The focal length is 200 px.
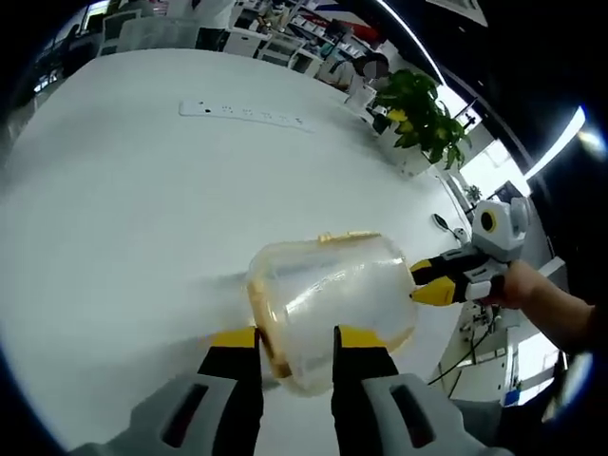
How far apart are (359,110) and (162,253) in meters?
0.924

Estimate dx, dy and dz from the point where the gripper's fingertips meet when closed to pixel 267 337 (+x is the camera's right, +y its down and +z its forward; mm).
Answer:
(-17, 9, -19)

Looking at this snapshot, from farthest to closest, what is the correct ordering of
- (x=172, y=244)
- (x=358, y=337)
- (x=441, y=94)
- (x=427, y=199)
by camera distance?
(x=441, y=94) → (x=427, y=199) → (x=172, y=244) → (x=358, y=337)

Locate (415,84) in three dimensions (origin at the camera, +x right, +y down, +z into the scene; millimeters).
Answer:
(365, -482, 425)

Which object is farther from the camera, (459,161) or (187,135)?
(459,161)

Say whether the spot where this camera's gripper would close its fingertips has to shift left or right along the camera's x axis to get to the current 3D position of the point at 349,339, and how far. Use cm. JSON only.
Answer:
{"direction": "right", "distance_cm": 2.7}

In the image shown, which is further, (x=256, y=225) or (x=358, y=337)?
(x=256, y=225)

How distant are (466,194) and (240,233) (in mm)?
4426

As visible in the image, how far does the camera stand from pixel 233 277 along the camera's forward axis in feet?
0.592

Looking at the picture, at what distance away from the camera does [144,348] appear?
0.349 feet

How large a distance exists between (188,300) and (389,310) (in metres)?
0.175

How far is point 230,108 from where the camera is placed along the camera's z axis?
0.311m

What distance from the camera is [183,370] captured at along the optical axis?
0.377 feet

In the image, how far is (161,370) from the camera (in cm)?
10.5

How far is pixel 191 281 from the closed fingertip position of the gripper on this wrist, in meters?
0.101

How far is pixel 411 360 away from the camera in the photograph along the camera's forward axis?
24.2 cm

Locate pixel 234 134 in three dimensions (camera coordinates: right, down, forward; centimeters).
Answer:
(-10.6, -16.0, 27.8)

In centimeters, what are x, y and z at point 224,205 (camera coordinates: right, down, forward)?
(-8.5, -3.3, 21.2)

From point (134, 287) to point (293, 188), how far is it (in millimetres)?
234

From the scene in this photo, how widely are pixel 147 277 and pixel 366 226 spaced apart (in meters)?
0.317

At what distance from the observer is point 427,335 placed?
0.946 feet

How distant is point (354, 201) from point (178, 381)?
13.85 inches

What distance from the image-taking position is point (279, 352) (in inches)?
4.08

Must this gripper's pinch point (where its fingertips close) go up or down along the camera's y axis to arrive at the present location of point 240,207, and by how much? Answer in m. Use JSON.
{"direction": "up", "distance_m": 0.082}

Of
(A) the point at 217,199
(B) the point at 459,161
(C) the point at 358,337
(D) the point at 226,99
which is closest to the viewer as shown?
(C) the point at 358,337

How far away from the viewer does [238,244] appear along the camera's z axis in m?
0.200

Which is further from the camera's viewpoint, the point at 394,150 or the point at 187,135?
the point at 394,150
